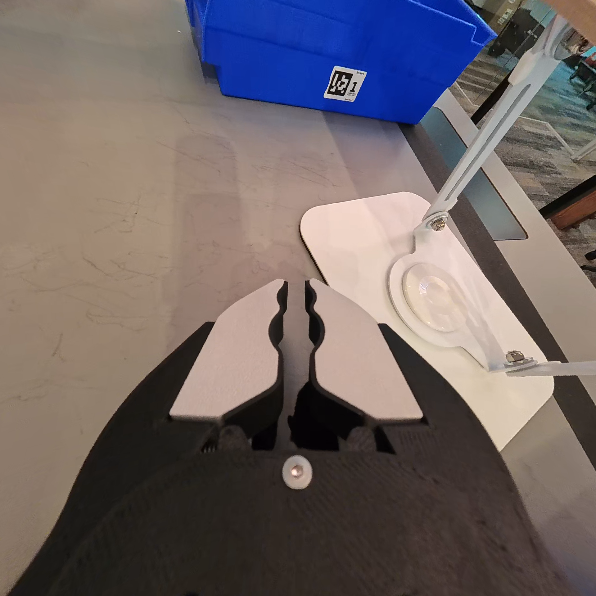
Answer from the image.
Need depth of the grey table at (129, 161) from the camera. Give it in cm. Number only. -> 18.8
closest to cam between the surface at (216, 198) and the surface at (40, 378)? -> surface at (40, 378)
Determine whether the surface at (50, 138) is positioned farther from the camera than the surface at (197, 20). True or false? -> false
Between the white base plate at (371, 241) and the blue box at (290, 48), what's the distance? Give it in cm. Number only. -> 19.0
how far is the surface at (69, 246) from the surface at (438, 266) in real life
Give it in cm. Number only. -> 27.3
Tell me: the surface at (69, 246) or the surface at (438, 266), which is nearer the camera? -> surface at (69, 246)
